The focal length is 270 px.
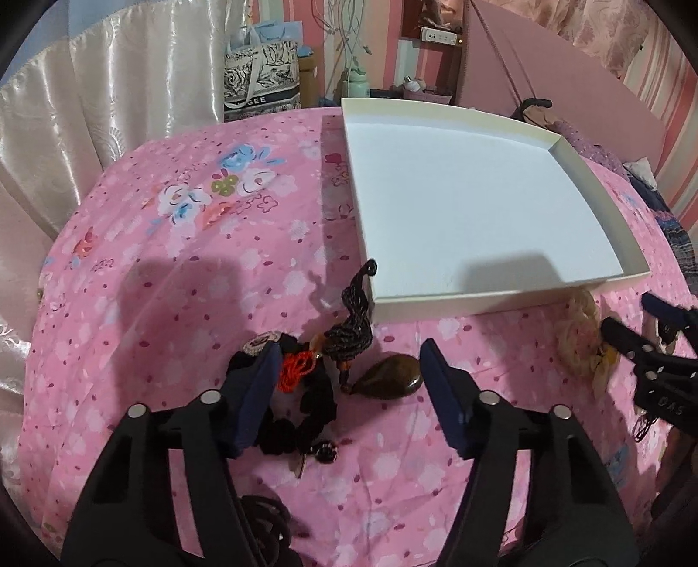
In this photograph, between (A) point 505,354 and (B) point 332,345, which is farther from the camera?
(A) point 505,354

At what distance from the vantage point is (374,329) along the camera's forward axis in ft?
0.522

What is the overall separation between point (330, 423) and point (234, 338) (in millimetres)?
74

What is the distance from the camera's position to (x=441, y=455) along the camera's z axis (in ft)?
0.393

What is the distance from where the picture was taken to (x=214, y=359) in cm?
14.1

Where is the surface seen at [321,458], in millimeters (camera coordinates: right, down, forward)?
(-14, 91, 114)

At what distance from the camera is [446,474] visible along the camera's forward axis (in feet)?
0.372

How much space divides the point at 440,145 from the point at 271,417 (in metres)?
0.293

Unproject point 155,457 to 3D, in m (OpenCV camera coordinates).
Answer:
(-0.056, 0.052, 0.049)

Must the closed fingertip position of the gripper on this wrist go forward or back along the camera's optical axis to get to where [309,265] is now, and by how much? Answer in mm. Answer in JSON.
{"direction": "forward", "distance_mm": 47}

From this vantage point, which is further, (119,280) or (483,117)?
(483,117)

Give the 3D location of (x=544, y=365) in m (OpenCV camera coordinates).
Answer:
(0.137, 0.061, 0.145)

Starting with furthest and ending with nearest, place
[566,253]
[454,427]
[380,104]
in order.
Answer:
[380,104] → [566,253] → [454,427]

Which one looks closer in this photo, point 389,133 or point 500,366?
point 500,366

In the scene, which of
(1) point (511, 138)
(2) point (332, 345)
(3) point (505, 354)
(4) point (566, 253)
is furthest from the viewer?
(1) point (511, 138)

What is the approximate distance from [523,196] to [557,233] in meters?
0.054

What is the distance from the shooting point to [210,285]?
16.2 cm

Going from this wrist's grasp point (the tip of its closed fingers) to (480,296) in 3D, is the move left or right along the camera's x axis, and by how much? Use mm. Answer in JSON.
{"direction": "right", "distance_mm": 72}

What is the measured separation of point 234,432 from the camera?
0.063 m

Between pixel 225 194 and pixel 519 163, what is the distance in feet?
1.063

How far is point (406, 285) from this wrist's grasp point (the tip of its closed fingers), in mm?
65

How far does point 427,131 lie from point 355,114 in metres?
0.086

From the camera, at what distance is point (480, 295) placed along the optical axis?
0.133 metres

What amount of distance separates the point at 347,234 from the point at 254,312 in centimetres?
8.5

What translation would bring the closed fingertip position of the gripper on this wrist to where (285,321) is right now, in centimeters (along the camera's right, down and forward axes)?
(-3.7, -0.9, 2.7)

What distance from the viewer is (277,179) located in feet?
0.705

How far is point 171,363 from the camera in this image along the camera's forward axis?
0.136m
